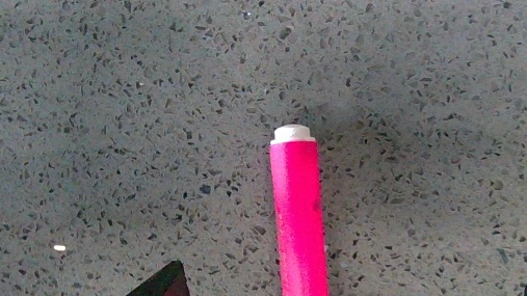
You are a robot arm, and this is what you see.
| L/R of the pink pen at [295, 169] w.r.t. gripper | Left |
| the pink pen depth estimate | 5 in |
